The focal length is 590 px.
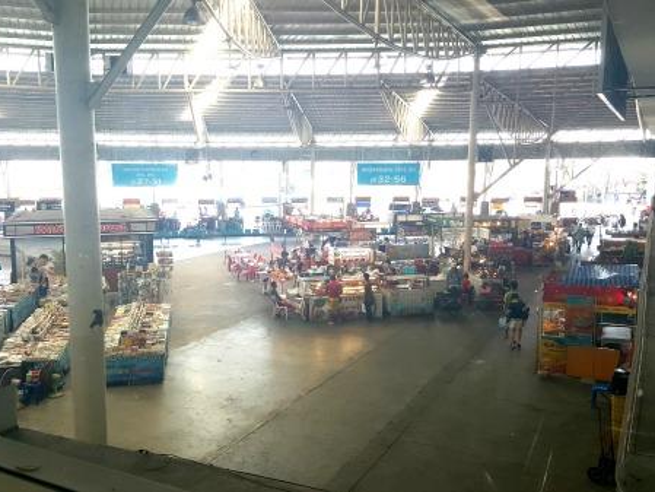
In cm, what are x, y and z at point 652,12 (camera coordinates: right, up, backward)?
(403, 290, -748)

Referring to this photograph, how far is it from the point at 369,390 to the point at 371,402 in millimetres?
614

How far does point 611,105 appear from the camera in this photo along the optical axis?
1266cm

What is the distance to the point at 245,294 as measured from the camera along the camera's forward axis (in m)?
20.6

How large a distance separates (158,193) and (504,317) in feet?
159

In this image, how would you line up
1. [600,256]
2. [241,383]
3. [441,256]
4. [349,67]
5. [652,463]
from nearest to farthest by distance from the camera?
[652,463] < [241,383] < [600,256] < [441,256] < [349,67]

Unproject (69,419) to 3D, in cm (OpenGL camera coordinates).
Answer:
(-433, -291, -973)

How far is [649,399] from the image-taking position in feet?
11.7

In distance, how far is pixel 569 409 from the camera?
33.7 ft

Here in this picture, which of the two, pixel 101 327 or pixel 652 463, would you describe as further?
pixel 101 327

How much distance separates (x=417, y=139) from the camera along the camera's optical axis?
36.8 m

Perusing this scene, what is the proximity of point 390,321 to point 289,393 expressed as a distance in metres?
6.61

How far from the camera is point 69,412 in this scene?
394 inches

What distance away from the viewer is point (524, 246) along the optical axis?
28003 millimetres

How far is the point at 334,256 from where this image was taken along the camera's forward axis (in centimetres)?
2417

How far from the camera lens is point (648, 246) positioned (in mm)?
9572

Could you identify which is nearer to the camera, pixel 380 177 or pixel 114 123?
pixel 380 177

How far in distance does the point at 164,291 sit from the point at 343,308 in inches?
275

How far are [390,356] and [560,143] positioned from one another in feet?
87.1

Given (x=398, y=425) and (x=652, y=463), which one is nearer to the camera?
(x=652, y=463)

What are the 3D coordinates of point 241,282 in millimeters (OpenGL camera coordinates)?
(-3365, -1423, -22887)

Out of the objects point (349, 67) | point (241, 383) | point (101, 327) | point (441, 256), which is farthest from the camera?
point (349, 67)

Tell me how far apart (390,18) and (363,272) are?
8589mm
